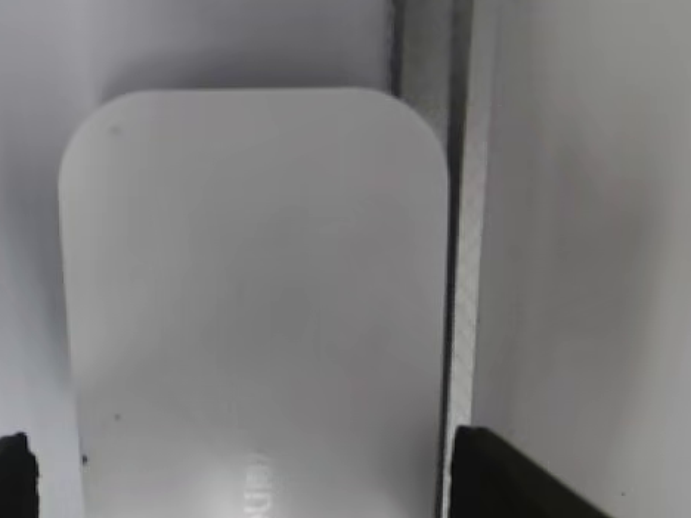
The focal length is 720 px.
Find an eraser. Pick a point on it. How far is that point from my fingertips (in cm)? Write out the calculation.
Where the fingertips would meet: pixel (240, 479), depth ≈ 12.1 cm
Eraser: pixel (257, 384), depth ≈ 12.2 cm
Forward = object depth - fingertip depth = 12.2 - 12.1 = 0.1 cm
Right of the fingertips ≈ 0.3 cm
Down from the fingertips ≈ -1.6 cm
Total distance = √(forward² + right² + down²) = √(0.1² + 0.3² + (-1.6)²) = 1.6 cm
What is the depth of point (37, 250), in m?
0.16
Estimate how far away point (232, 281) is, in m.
0.12
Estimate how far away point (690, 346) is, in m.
0.16
